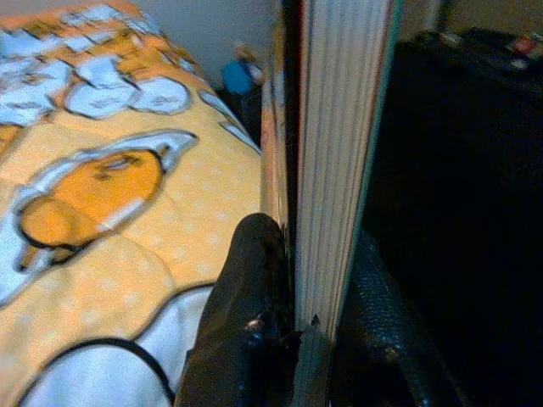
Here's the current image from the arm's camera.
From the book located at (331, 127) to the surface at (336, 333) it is 0.040 meters.
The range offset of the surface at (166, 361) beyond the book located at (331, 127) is 0.199 meters.
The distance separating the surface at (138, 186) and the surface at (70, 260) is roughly 0.100 meters.
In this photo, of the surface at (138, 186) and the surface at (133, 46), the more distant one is the surface at (133, 46).
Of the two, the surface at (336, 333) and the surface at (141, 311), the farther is the surface at (141, 311).
